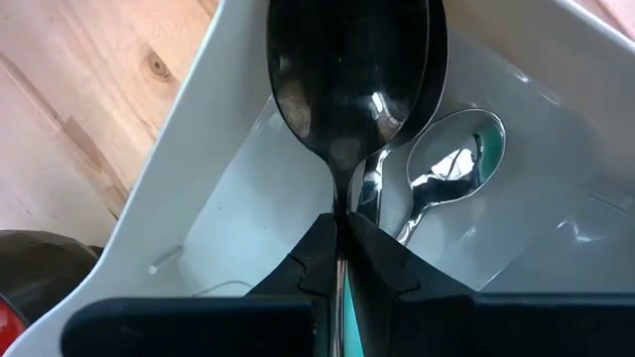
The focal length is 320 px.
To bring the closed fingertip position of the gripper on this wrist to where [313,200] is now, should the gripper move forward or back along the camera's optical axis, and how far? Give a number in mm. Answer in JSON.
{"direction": "forward", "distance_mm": 40}

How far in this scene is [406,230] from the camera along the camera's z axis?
13.6 centimetres

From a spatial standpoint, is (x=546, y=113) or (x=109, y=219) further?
(x=109, y=219)

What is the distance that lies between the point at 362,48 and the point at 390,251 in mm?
53

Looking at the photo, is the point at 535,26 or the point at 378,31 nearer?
the point at 378,31

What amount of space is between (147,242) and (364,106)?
107 millimetres

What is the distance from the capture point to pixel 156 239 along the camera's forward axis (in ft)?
0.464

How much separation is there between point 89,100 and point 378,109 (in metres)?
0.160

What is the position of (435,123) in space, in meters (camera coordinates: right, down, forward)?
(0.046, -0.021, 0.124)

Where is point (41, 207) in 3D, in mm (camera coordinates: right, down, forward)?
(-170, 19, 198)

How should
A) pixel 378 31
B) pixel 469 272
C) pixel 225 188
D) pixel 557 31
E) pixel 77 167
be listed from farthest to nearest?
pixel 77 167, pixel 225 188, pixel 469 272, pixel 557 31, pixel 378 31

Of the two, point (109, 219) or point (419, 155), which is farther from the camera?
point (109, 219)

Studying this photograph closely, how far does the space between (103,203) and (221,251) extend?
0.258 ft

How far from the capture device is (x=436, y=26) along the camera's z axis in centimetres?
8.6

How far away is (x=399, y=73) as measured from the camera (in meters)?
0.088

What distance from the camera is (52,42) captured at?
0.168m

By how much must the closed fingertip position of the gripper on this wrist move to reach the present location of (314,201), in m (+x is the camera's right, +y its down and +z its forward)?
(-0.011, -0.007, 0.040)

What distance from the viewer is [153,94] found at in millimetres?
160

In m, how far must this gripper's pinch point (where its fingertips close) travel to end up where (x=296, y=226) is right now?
0.049

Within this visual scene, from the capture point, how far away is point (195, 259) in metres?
0.172

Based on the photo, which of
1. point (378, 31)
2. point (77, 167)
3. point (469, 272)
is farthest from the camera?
point (77, 167)

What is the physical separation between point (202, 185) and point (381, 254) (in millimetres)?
104

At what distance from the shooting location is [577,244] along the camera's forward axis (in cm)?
11.9

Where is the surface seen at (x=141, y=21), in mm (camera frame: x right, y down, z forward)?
(-83, -74, 152)

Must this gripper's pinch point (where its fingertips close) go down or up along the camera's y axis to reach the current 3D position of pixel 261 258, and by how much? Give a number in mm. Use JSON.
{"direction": "down", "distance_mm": 22}

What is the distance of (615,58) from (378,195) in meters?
0.086

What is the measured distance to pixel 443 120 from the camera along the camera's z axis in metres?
0.123
